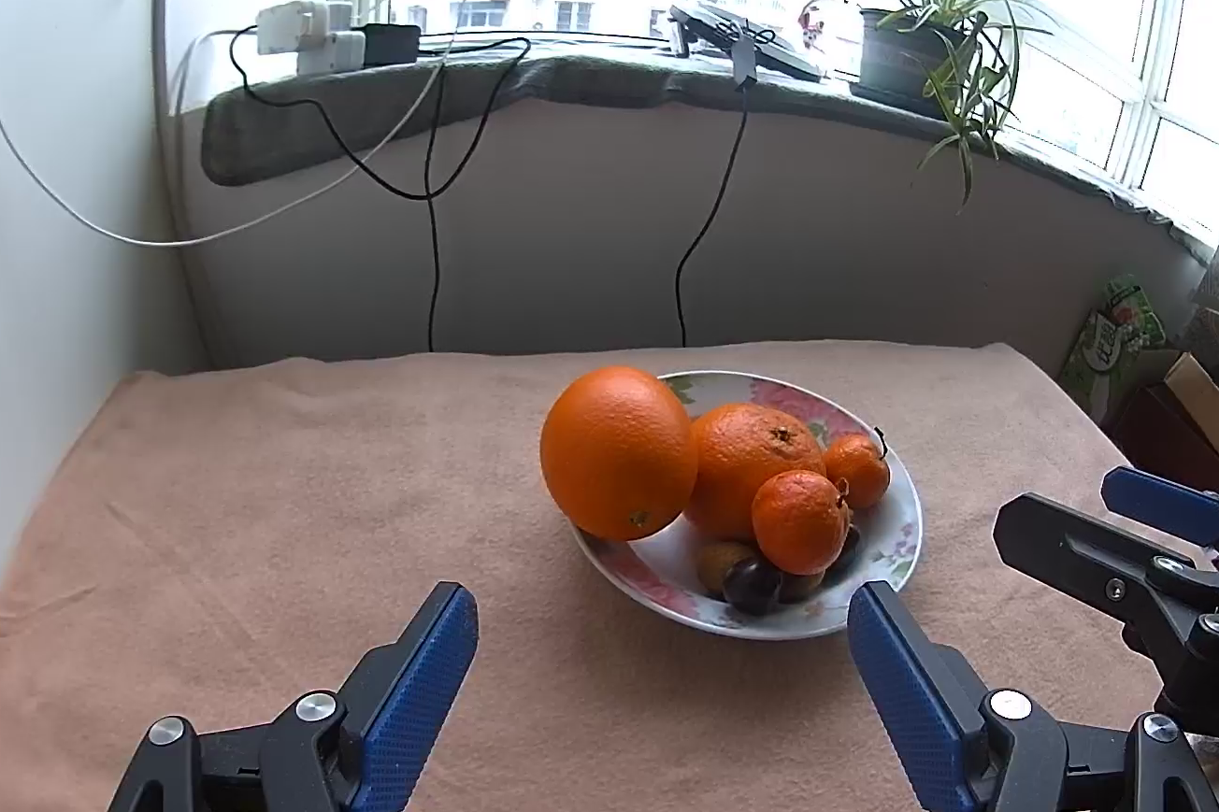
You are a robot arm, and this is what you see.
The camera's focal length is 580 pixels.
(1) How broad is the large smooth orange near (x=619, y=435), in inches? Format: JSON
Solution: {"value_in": 2.4}
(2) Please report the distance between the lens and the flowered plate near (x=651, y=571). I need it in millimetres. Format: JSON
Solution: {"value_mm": 245}
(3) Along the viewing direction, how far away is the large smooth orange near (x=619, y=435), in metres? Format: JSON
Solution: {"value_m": 0.214}
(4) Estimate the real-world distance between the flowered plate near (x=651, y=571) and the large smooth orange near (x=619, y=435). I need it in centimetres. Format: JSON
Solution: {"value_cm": 6.7}
